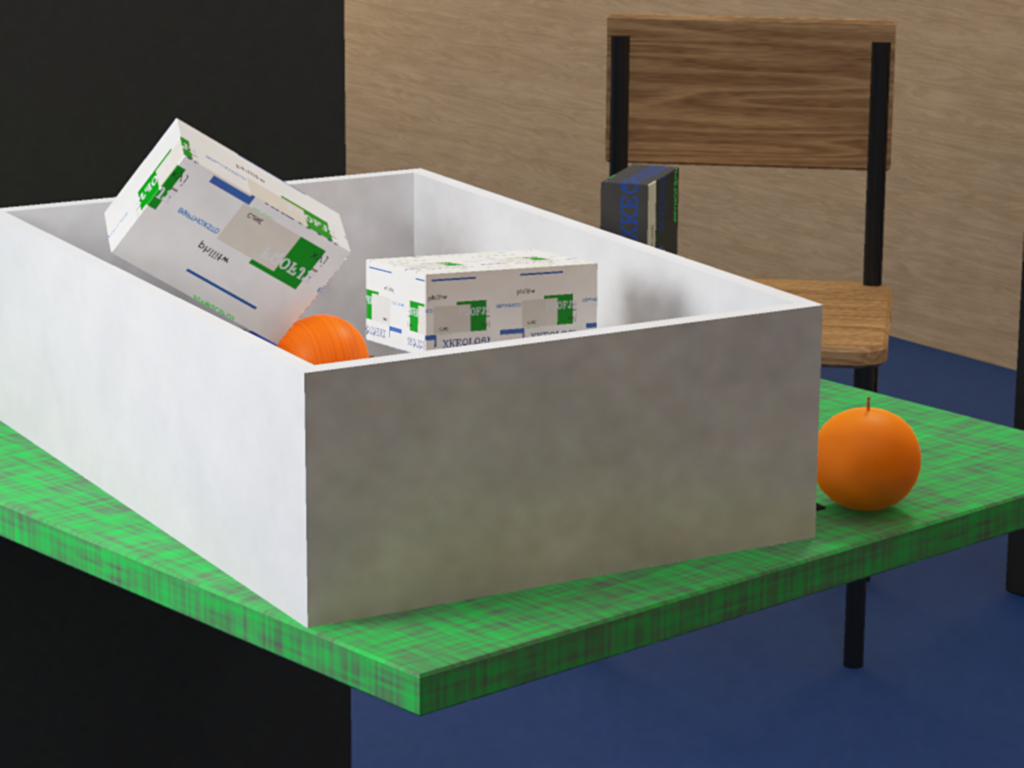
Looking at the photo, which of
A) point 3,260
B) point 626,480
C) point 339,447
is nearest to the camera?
point 339,447

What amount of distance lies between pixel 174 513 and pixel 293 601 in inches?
7.70

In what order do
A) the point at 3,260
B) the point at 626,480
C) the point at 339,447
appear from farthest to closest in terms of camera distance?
the point at 3,260
the point at 626,480
the point at 339,447

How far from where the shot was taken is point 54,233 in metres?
2.32

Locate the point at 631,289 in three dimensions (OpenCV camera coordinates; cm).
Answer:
(9.1, -7.2, 218.4)

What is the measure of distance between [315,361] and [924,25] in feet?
11.71

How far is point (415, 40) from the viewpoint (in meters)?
7.09

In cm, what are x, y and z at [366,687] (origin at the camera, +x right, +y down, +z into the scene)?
(-9.2, 19.2, 180.1)

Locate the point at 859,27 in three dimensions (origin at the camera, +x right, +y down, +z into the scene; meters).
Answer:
(0.503, -0.516, 4.135)

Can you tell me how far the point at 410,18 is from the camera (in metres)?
7.10

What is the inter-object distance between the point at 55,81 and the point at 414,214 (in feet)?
1.39

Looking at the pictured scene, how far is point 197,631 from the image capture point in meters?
2.93

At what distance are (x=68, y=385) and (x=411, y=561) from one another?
16.76 inches

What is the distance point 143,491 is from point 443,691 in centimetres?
38.4

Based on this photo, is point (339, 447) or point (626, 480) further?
point (626, 480)

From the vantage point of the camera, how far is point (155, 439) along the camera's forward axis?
2.03 m

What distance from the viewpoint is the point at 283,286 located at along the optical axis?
2302mm

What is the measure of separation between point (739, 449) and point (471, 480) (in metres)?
0.21

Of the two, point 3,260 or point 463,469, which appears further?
point 3,260

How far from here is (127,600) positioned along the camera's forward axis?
2862 millimetres

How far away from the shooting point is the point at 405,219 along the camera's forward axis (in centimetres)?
248.3

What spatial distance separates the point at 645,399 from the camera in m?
1.93
